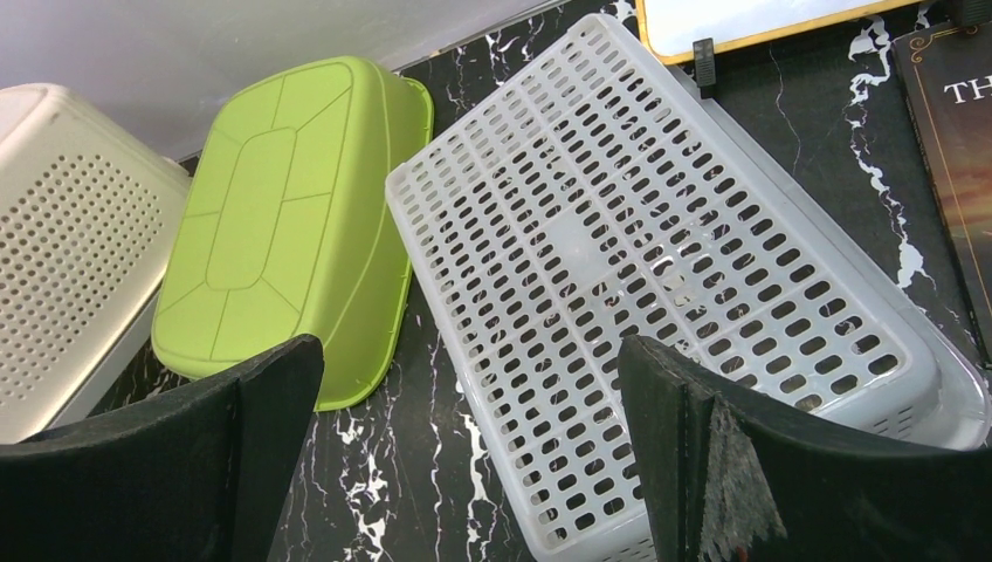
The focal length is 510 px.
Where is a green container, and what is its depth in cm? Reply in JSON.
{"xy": [287, 262], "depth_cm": 42.6}
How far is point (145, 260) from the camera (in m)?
0.562
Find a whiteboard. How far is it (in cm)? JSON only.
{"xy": [742, 22], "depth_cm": 34.4}
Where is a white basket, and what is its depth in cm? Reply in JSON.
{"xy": [91, 192], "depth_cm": 50.5}
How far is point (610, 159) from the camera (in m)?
0.286
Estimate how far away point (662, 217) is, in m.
0.262
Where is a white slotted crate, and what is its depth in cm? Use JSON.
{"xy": [597, 225], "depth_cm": 27.8}
